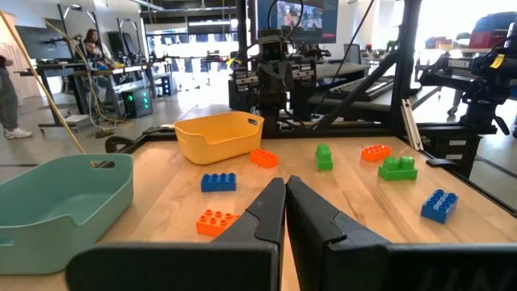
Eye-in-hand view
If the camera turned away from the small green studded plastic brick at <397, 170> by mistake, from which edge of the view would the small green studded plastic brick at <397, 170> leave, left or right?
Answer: right
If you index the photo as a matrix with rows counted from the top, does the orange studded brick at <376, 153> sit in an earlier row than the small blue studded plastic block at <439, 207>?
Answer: yes
